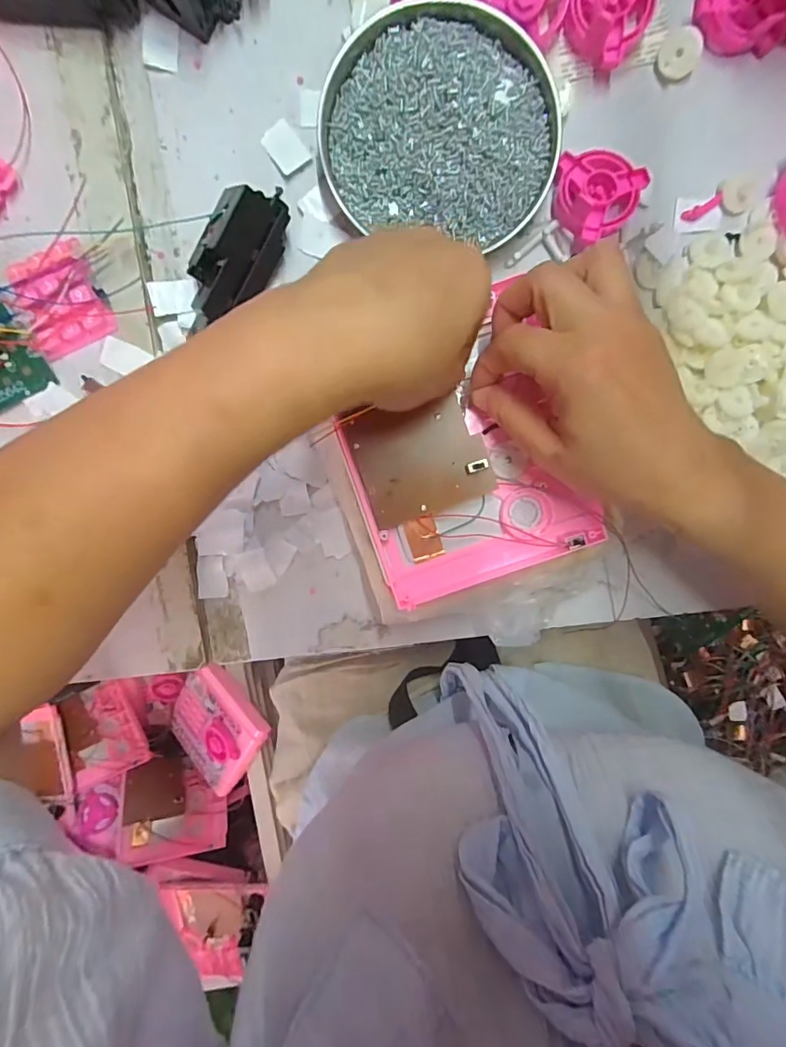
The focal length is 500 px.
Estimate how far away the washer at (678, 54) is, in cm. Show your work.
Edges: (679, 27), (679, 82)
Physical size: about 3.3 cm
Size in the image = 82 - 27 = 55 px
Depth = focal length * physical size / size in the image = 500 * 3.3 / 55 = 30.0 cm
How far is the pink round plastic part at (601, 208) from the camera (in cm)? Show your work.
Edges: (583, 152), (582, 250)
Physical size: about 6.0 cm
Size in the image = sqrt((583 - 582)^2 + (250 - 152)^2) = 98 px
Depth = focal length * physical size / size in the image = 500 * 6.0 / 98 = 30.6 cm
